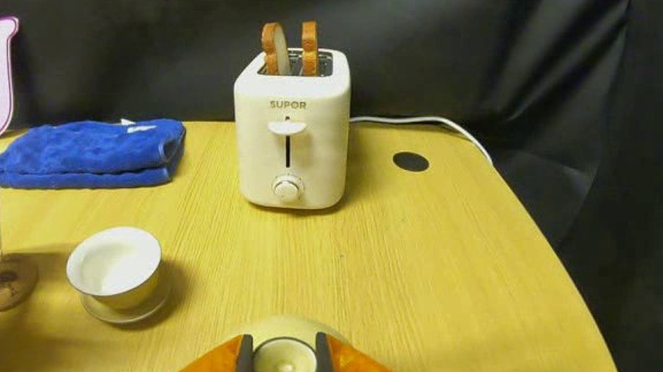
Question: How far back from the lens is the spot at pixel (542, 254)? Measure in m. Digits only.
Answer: 0.386

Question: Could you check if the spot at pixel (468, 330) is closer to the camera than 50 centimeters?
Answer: yes

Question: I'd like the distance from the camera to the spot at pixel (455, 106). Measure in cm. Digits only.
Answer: 59.7

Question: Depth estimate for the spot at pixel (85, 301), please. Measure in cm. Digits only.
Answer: 27.2

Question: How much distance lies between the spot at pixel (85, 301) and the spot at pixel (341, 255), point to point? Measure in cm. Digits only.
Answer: 26.2

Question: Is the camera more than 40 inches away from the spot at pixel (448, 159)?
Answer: no

